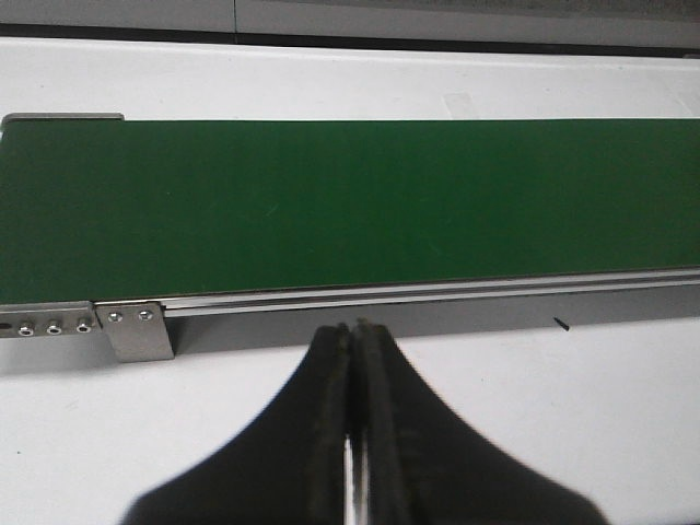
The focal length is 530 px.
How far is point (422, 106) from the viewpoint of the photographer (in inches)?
21.39

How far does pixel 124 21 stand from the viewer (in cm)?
54.7

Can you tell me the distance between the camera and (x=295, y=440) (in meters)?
0.074

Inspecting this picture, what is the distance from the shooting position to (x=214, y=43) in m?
0.572

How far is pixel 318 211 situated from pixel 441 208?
3.33 inches

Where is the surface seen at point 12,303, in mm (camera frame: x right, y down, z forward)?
(-179, 35, 286)

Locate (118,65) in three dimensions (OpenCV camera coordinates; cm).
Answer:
(-22.6, -16.9, 52.7)

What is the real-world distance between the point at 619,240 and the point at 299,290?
0.726 feet

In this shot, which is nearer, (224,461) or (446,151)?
(224,461)

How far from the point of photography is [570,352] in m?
0.389

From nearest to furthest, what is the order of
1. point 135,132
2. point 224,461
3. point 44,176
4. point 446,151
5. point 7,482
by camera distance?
point 224,461, point 7,482, point 44,176, point 135,132, point 446,151

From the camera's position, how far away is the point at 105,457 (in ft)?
1.010

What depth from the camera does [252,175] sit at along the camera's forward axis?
367 millimetres

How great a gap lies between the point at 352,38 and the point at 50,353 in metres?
0.430

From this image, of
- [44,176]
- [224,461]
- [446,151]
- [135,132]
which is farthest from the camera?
[446,151]

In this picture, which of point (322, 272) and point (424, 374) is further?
point (424, 374)

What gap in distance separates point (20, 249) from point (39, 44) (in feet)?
1.052

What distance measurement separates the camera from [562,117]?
1.835 feet

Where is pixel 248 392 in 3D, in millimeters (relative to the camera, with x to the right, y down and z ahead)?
(-65, 98, 341)

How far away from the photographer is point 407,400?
0.280ft

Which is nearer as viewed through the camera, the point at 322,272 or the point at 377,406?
the point at 377,406

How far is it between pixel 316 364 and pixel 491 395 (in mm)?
291

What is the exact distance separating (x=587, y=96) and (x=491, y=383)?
373 millimetres
